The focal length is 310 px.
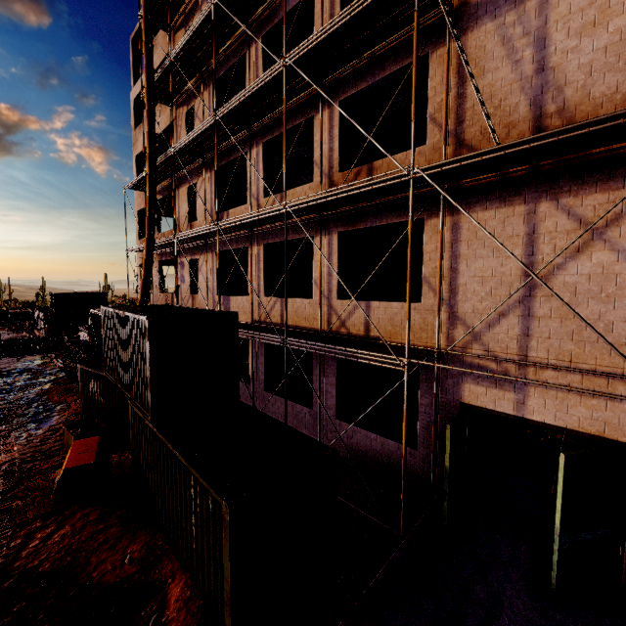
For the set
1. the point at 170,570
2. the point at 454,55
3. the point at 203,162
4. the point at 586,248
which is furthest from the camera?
the point at 203,162

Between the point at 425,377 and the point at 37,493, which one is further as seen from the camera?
the point at 37,493

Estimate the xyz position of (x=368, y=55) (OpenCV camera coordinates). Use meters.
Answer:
(1.58, -7.35, 8.93)

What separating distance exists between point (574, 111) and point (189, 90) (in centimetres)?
1730

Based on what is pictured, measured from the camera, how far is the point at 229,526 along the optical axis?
15.7ft

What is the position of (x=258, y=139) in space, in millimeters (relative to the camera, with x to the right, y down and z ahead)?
(-2207, -7059, 12727)

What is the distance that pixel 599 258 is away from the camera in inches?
226

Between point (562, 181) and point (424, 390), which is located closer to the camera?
point (562, 181)

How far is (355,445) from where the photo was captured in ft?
32.8

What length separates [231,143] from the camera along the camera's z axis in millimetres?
14172

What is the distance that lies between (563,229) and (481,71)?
157 inches

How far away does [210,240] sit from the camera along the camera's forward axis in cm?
1553

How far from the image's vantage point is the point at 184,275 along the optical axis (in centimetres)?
1845

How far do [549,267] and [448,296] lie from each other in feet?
6.78

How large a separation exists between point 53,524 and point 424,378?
10.2 meters

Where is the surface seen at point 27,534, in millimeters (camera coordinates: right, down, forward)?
(-6949, 5400, 7629)

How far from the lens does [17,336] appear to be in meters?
36.8

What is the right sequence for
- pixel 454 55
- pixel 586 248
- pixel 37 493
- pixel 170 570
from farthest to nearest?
pixel 37 493
pixel 454 55
pixel 170 570
pixel 586 248

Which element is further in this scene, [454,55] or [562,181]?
[454,55]

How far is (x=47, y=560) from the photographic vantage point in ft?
22.6

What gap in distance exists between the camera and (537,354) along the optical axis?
648cm

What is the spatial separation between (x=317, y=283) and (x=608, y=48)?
8.18 meters

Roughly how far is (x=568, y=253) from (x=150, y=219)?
15.9 metres
